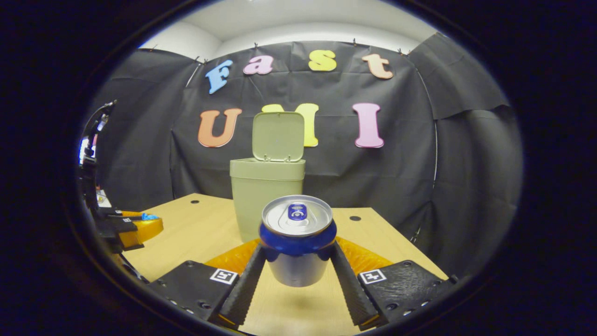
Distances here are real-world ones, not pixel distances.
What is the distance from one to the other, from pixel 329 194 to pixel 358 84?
2.613ft

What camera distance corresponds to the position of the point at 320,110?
0.794 metres

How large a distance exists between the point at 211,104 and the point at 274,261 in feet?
3.722

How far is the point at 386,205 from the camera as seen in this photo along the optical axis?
760 millimetres

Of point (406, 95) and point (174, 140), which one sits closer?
point (406, 95)

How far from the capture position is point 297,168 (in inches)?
13.97

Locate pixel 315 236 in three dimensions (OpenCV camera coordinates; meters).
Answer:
(0.011, 0.053, 0.100)

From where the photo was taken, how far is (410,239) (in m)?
0.746

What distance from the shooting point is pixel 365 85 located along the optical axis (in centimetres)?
70.9

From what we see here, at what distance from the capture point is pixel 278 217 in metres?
0.112

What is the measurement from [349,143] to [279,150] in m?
0.426

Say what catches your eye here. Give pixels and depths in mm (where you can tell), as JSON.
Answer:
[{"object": "bin", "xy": [267, 194], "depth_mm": 362}, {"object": "paper", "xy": [150, 217]}]

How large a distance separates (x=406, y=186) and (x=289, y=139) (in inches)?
28.37

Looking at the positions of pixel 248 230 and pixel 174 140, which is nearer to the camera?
pixel 248 230

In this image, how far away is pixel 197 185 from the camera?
85.9cm

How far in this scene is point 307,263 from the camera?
9.8cm

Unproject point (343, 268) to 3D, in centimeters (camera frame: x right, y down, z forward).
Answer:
(3.0, 7.7, 8.2)
